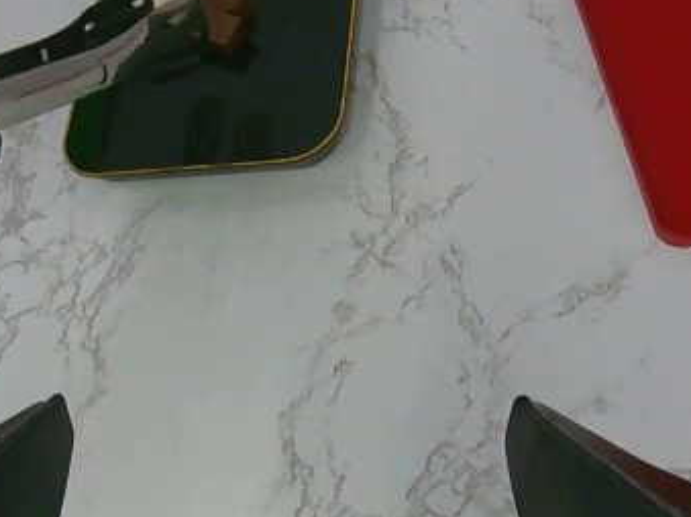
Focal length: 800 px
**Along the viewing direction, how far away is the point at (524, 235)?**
41.1 cm

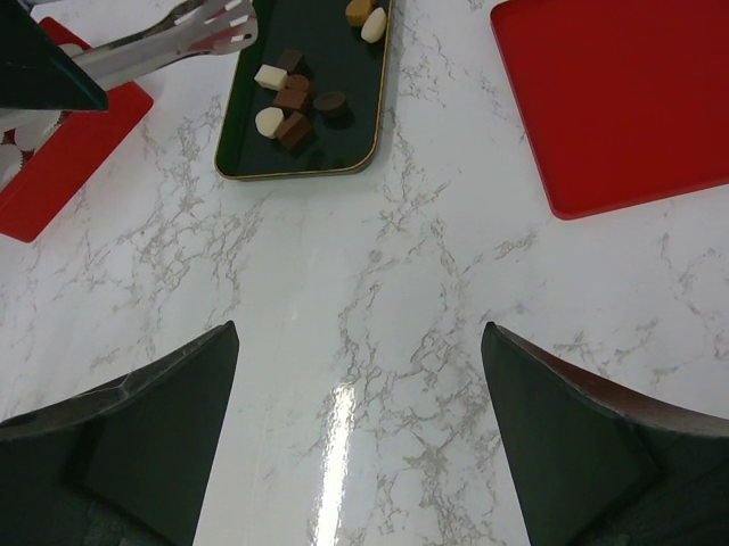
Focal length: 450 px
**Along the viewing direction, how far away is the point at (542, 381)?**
10.0 cm

